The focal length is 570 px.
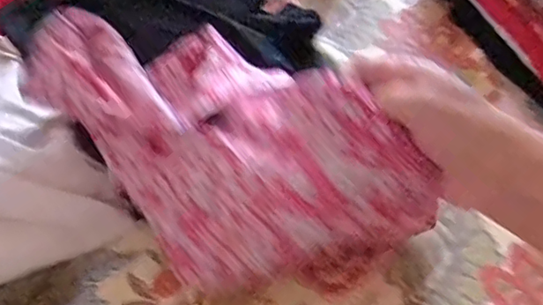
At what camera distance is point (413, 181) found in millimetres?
359

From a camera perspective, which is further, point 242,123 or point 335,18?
point 335,18

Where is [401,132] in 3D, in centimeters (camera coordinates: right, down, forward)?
(8.0, -1.2, 35.1)

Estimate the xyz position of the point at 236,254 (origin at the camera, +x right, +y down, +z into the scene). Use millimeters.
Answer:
(-24, 70, 394)

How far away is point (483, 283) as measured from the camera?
481 mm

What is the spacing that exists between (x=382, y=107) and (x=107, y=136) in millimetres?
210

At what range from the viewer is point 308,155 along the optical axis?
36.9 cm

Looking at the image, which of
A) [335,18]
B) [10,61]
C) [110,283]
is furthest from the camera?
[335,18]

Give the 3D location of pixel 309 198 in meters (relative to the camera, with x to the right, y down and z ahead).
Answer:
(0.024, 0.029, 0.360)

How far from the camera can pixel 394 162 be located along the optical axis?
13.91 inches

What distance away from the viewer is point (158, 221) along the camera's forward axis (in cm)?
43.6

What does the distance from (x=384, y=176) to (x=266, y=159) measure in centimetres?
7.8

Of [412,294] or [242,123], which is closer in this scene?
[242,123]

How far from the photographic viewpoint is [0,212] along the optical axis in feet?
1.473

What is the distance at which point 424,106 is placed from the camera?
13.41 inches

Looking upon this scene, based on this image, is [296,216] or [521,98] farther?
[521,98]

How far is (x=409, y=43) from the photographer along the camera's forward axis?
681 mm

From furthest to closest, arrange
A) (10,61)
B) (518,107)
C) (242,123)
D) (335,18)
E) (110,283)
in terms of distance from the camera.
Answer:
(335,18) > (518,107) > (10,61) > (110,283) > (242,123)

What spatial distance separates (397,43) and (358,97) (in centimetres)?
35.3

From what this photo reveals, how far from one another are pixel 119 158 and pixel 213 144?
94mm

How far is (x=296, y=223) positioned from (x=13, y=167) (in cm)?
24.4

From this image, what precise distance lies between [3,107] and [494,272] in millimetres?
446

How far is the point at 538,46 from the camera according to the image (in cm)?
57.3
